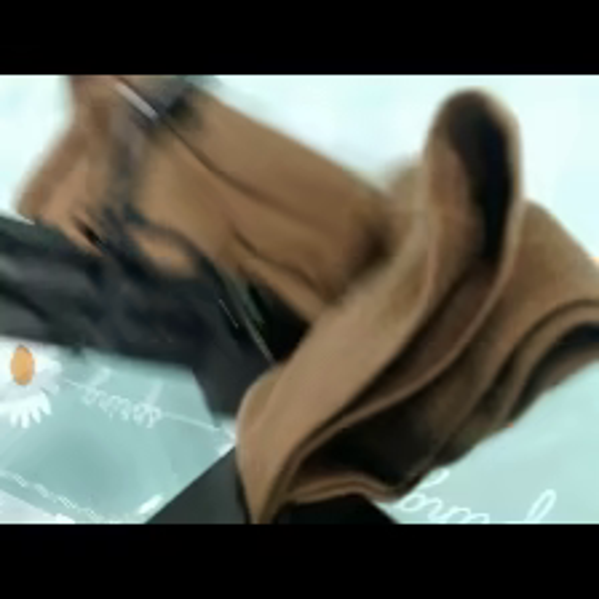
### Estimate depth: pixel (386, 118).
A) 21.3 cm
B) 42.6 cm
B) 42.6 cm

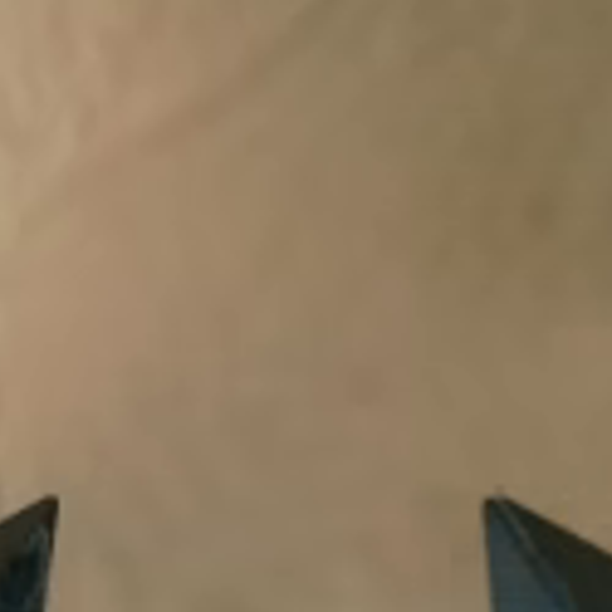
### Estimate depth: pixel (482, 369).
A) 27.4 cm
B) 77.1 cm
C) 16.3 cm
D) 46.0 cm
A) 27.4 cm

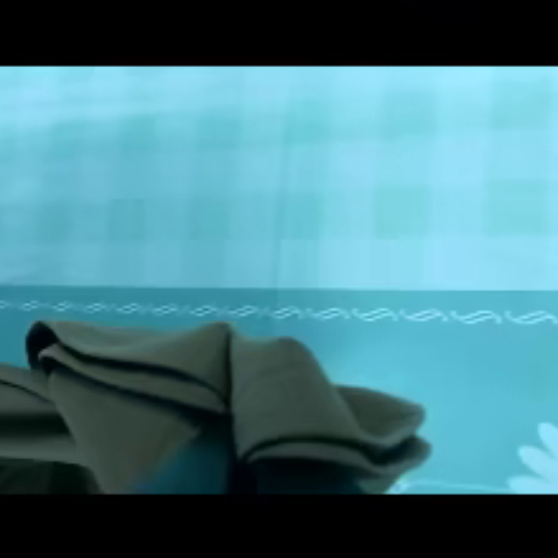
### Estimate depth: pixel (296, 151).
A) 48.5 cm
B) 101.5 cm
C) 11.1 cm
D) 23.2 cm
A) 48.5 cm

